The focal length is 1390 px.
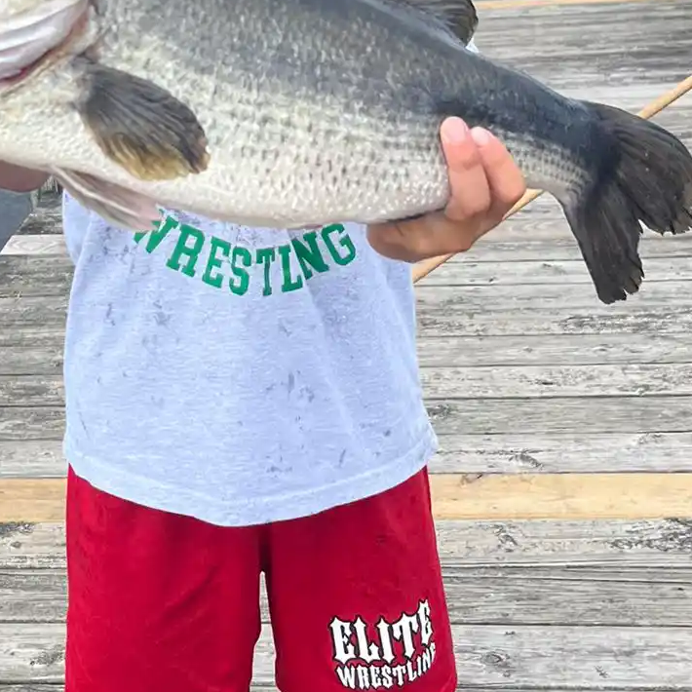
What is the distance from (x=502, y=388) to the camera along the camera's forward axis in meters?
4.28

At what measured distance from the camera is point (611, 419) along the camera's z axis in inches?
160

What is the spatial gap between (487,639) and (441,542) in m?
0.39

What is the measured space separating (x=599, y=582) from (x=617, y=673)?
0.34 meters

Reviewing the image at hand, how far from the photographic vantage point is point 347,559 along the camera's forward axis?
2010 mm

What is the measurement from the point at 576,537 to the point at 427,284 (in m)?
1.82

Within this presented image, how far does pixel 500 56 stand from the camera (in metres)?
7.99

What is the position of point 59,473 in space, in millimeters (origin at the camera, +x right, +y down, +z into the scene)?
(-785, 350, 3795)

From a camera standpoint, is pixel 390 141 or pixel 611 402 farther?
pixel 611 402

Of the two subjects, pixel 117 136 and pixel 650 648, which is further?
pixel 650 648

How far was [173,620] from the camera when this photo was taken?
77.0 inches

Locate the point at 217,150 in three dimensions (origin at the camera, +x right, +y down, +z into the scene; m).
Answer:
(-0.15, -0.24, 1.67)

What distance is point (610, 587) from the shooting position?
3281mm

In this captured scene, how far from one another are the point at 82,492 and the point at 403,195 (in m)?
0.64

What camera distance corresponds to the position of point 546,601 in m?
3.24

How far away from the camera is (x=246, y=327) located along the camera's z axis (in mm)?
1914

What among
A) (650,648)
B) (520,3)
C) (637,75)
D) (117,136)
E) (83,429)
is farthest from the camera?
(520,3)

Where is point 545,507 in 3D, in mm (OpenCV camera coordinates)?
(498, 403, 3603)

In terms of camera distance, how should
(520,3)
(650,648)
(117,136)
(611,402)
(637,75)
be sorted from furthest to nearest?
(520,3) → (637,75) → (611,402) → (650,648) → (117,136)

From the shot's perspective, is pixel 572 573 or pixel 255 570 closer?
pixel 255 570

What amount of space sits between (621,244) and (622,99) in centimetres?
512

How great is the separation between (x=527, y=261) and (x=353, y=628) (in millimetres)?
3420

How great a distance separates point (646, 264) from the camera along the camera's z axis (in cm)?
510
